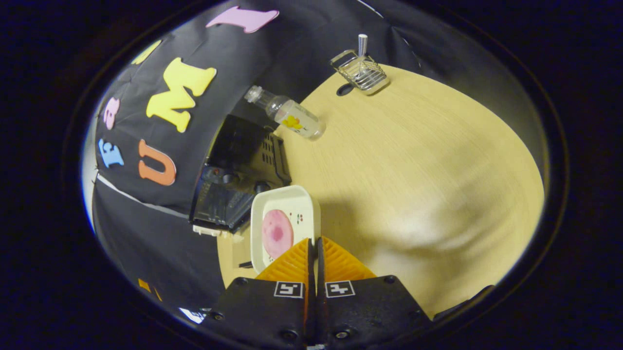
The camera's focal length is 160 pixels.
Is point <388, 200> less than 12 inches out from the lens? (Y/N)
Y
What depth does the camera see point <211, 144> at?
10.0 inches
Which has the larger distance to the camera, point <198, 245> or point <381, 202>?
point <198, 245>
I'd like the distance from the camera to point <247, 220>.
17.0 inches
